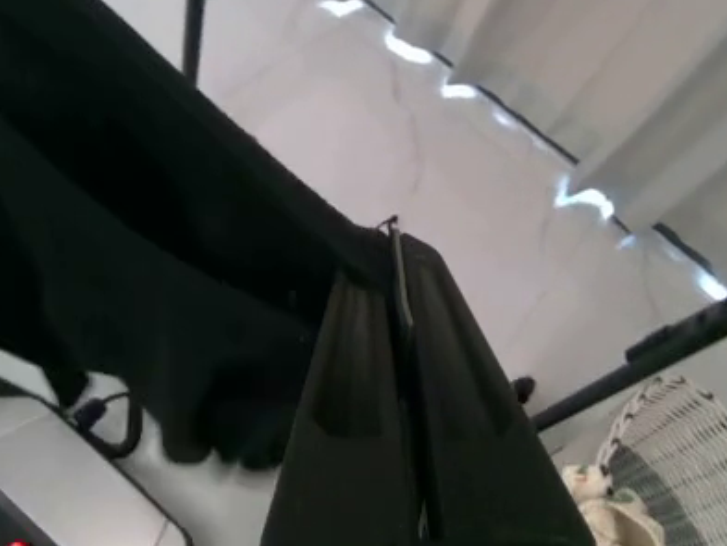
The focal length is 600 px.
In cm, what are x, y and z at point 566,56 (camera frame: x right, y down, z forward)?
(45.4, -48.6, 134.6)

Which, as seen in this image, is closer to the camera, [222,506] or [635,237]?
[222,506]

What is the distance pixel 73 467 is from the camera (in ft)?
2.068

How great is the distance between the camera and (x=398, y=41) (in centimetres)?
152.2

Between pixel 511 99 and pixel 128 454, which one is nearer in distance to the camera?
pixel 128 454

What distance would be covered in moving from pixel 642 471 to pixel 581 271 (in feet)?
2.029

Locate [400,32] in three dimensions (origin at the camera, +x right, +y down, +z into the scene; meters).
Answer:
(0.091, -0.609, 1.503)

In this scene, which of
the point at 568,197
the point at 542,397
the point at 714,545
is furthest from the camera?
the point at 568,197

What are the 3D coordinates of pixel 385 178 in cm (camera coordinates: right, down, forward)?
(4.6, -20.7, 130.5)

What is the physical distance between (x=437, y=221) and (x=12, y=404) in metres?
0.890

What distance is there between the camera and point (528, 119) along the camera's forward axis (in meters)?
1.500

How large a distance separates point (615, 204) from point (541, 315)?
1.290ft

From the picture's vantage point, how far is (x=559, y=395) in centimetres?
119.1

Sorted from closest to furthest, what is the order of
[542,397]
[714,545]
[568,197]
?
[714,545], [542,397], [568,197]

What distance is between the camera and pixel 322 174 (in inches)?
49.59

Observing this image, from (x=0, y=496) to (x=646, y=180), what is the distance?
136.2 cm

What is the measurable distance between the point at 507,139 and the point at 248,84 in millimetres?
640

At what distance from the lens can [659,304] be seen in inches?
54.48

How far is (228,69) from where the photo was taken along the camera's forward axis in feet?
4.302

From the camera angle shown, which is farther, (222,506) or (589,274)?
(589,274)

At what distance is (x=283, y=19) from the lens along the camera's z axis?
1.433 metres

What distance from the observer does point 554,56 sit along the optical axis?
136.6 centimetres

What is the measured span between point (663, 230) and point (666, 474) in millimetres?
841
